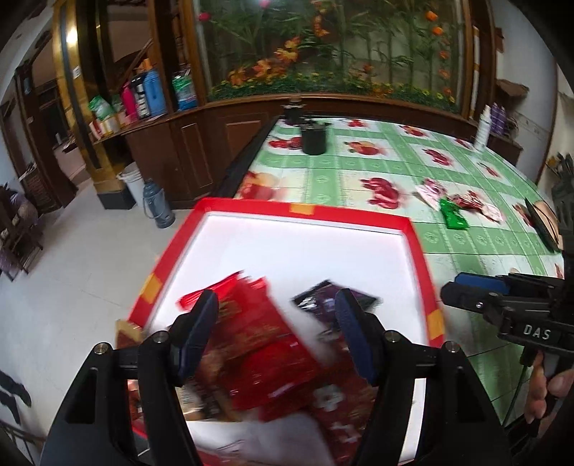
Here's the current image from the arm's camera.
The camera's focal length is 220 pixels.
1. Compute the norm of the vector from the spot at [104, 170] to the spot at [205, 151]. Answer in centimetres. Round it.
About 108 cm, straight-line.
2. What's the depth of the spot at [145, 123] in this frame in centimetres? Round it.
Depth: 117 cm.
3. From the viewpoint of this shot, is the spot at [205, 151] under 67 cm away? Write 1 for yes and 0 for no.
0
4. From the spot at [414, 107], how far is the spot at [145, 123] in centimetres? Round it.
Roughly 175 cm in a straight line.
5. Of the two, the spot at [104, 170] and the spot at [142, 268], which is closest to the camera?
The spot at [142, 268], it seems.
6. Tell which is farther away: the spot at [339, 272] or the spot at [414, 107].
Looks like the spot at [414, 107].
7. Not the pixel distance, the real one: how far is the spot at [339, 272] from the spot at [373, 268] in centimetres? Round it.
That's roughly 4 cm.
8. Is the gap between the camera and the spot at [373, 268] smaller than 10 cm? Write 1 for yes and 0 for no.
0
